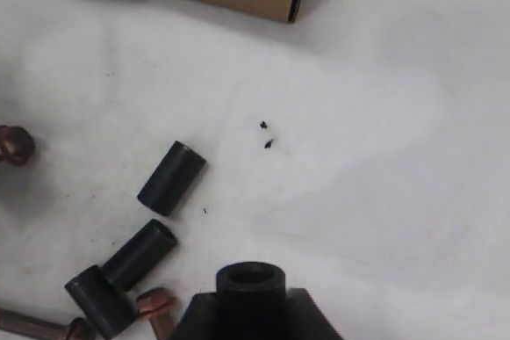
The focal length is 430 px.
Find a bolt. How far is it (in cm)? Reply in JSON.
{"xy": [156, 303], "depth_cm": 20.2}
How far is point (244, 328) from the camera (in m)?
0.100
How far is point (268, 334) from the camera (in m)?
0.102
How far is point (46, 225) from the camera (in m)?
0.207
